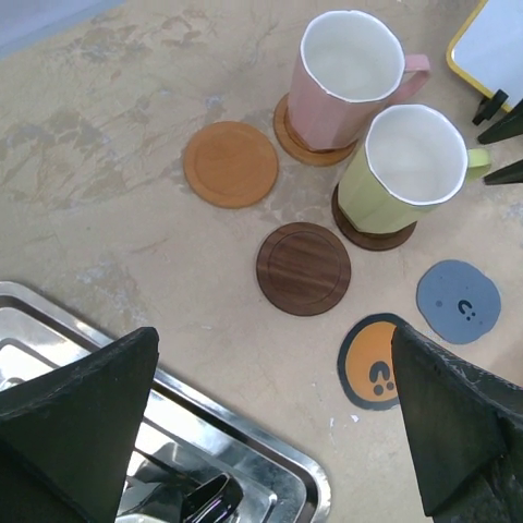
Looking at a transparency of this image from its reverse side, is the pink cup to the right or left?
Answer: left
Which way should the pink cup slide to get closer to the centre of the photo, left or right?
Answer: left
